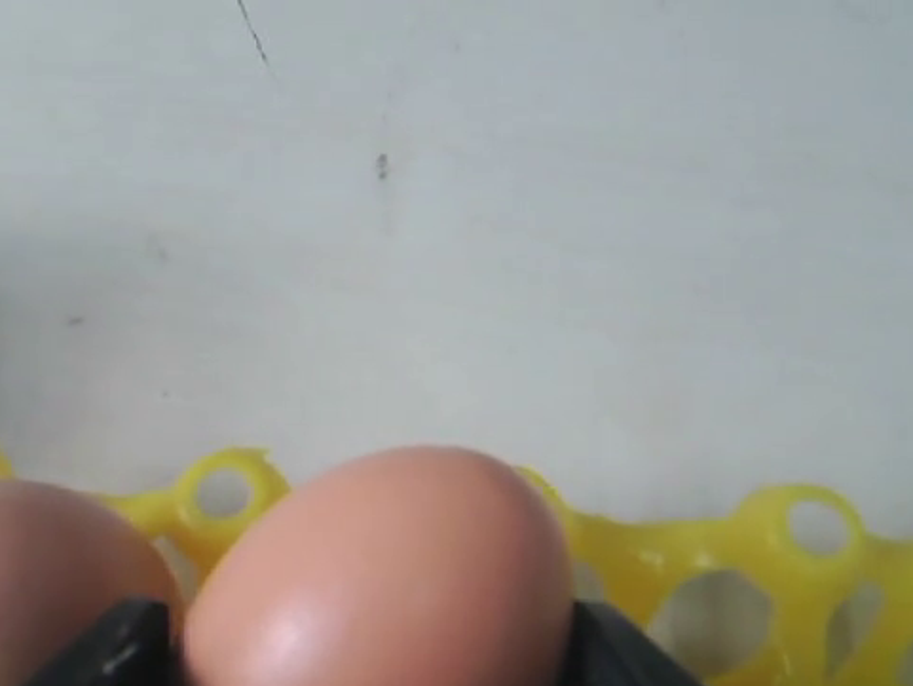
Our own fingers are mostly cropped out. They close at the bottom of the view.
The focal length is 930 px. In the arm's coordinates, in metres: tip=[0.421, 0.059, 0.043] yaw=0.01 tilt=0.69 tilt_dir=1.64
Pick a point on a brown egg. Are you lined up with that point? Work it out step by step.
Brown egg: at (376, 666)
Spot straight below the gripper: (369, 664)
Gap right in the image ≈ 0.002 m
Gap up in the image ≈ -0.002 m
Image right, in the arm's axes = (cos(yaw), sin(yaw)) = (cos(0.01), sin(0.01)) = (1.000, 0.010)
Image up, in the arm's axes = (-sin(yaw), cos(yaw)) = (-0.010, 1.000)
Move = gap right × image right + gap up × image up = 0.002 × (1.000, 0.010) + (-0.002) × (-0.010, 1.000) = (0.002, -0.002) m
Target = tip + move = (0.421, 0.059) + (0.002, -0.002) = (0.423, 0.057) m
Distance to move = √(0.002² + (-0.002)²) = 0.003 m
Lined up (within 0.02 m)? 0.003 < 0.02, so yes
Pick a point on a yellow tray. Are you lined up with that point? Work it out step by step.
Yellow tray: at (680, 571)
Spot straight below the gripper: (369, 664)
Gap right in the image ≈ 0.056 m
Gap up in the image ≈ 0.021 m
Image right, in the arm's axes = (cos(yaw), sin(yaw)) = (cos(0.01), sin(0.01)) = (1.000, 0.010)
Image up, in the arm's axes = (-sin(yaw), cos(yaw)) = (-0.010, 1.000)
Move = gap right × image right + gap up × image up = 0.056 × (1.000, 0.010) + 0.021 × (-0.010, 1.000) = (0.056, 0.022) m
Target = tip + move = (0.421, 0.059) + (0.056, 0.022) = (0.477, 0.081) m
Distance to move = √(0.056² + 0.022²) = 0.060 m
Lined up (within 0.02 m)? 0.060 ≥ 0.02, so no
